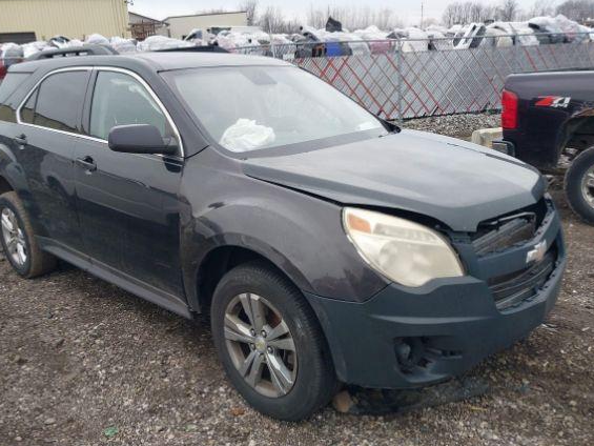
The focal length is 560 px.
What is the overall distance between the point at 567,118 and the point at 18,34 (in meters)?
39.0

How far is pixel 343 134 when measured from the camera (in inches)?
133

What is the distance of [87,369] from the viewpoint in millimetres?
3256

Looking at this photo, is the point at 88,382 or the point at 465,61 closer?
the point at 88,382

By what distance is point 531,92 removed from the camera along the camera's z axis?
522 centimetres

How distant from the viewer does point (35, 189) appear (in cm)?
405

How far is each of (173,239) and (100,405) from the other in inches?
37.4

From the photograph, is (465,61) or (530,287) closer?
(530,287)

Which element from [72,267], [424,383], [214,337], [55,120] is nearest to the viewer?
[424,383]

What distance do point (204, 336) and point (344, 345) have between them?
1479mm

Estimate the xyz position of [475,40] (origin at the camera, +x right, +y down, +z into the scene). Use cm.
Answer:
(442, -452, 1397)

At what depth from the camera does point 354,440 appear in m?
2.60

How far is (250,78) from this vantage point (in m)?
3.53

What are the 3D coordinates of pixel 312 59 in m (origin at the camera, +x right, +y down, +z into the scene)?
(0.33, -3.47, 11.93)

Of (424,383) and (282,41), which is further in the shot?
(282,41)

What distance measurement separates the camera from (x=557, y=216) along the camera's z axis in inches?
120

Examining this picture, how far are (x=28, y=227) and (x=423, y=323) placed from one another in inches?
130

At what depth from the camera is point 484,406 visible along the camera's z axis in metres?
2.78

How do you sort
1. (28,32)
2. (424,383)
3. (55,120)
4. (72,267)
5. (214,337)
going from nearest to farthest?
(424,383) < (214,337) < (55,120) < (72,267) < (28,32)

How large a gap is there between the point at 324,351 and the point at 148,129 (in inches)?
56.3

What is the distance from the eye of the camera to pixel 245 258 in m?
2.78

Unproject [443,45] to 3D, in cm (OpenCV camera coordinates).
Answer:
(376, -456, 1453)

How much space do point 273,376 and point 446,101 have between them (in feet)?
37.9
